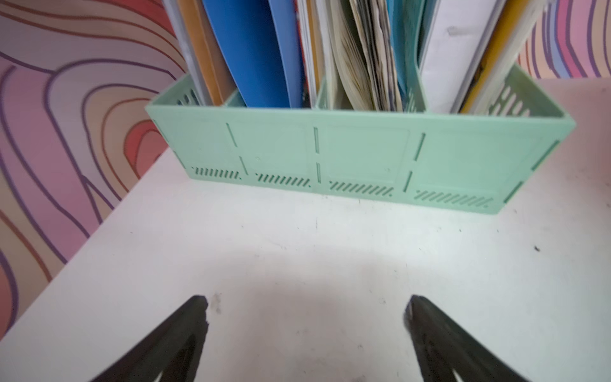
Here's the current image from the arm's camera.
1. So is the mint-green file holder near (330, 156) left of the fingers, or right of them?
right
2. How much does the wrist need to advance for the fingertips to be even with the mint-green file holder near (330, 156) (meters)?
0.11 m
